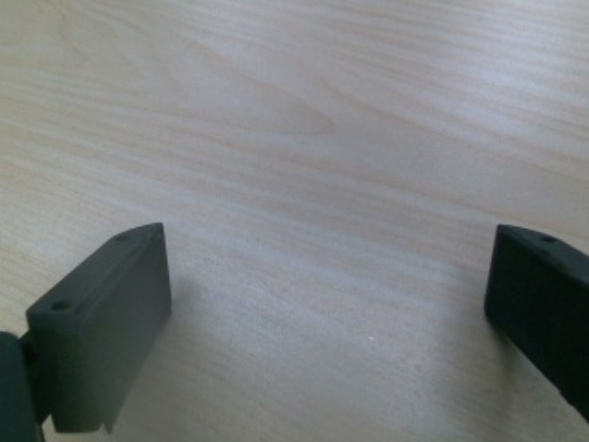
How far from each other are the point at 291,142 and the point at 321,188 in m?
0.02

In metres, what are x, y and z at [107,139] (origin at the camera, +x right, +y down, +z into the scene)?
(-0.060, -0.026, 0.128)

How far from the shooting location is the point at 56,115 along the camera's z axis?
0.13 metres

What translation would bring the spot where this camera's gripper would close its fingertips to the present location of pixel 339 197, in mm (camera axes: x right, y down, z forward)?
(5, -13, 5)

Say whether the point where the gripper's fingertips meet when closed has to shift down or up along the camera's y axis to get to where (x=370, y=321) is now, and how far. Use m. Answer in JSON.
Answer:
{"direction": "down", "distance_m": 0.019}

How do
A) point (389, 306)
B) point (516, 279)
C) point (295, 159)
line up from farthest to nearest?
1. point (295, 159)
2. point (389, 306)
3. point (516, 279)

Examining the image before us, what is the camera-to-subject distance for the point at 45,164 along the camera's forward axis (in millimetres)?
123

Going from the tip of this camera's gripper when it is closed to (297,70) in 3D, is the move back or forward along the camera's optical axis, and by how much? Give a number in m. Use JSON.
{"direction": "forward", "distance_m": 0.030}

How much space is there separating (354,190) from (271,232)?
2.8cm

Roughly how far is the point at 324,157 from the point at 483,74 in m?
0.07

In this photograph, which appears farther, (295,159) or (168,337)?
(295,159)

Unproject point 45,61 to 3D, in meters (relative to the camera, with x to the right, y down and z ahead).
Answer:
(-0.092, -0.059, 0.145)

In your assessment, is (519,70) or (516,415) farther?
(519,70)

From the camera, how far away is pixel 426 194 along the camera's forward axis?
0.12m

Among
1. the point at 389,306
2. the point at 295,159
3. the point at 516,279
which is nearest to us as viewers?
the point at 516,279

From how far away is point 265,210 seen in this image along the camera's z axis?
0.12 meters

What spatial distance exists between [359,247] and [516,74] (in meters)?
0.09

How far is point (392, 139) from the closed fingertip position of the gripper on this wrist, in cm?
4.3

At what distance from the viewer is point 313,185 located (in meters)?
0.12

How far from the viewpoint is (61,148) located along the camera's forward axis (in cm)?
12.6

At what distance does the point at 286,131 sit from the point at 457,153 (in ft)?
0.18

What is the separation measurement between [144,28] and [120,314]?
0.13 metres

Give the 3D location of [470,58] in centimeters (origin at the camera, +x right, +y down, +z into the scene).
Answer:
(6.4, -6.0, 14.6)

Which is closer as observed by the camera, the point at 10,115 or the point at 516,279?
the point at 516,279

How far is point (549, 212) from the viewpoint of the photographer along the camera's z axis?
0.378ft

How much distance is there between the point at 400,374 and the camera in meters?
0.09

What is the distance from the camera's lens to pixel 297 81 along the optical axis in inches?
5.51
